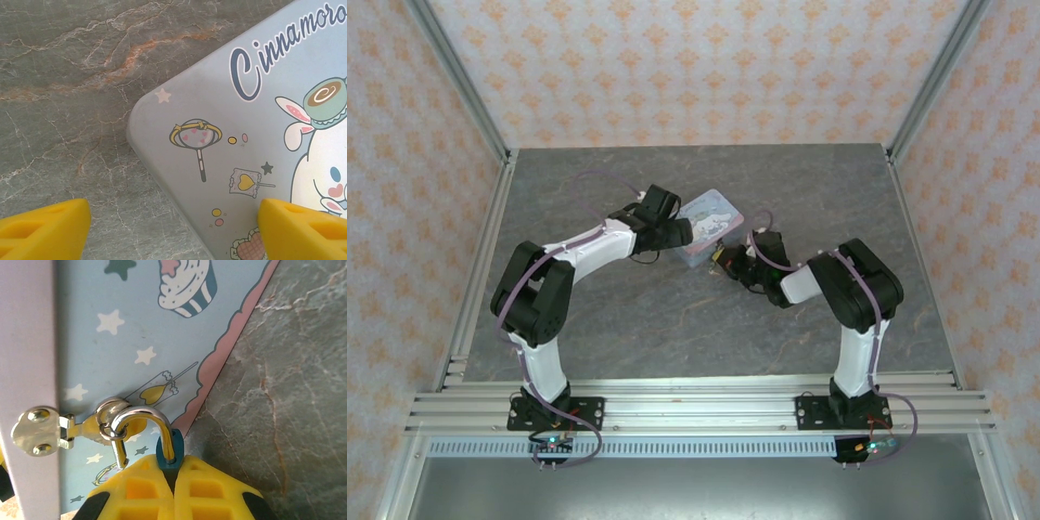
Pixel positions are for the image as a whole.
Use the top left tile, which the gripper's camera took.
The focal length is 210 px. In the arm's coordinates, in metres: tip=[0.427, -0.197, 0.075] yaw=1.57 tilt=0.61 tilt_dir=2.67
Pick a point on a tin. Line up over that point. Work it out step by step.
Tin: pixel (228, 135)
Going straight down, the gripper lands at: (173, 209)
Offset right in the image ~ 0.020 m
Offset up in the image ~ 0.032 m
Image right, in the arm's axes = (cos(yaw), sin(yaw)) = (cos(1.57), sin(1.57)) = (0.001, 1.000)
Image up, in the arm's axes = (-sin(yaw), cos(yaw)) = (-1.000, 0.001)
Move = offset right * image right + offset up * image up = 0.020 * (0.001, 1.000) + 0.032 * (-1.000, 0.001) = (-0.032, 0.020) m
Goal = tip + move = (0.427, -0.197) + (-0.032, 0.020) = (0.395, -0.177) m
Length of the move = sqrt((-0.032)**2 + 0.020**2) = 0.038 m
Lined up before moving (within 0.02 m)? 0.038 >= 0.02, so no
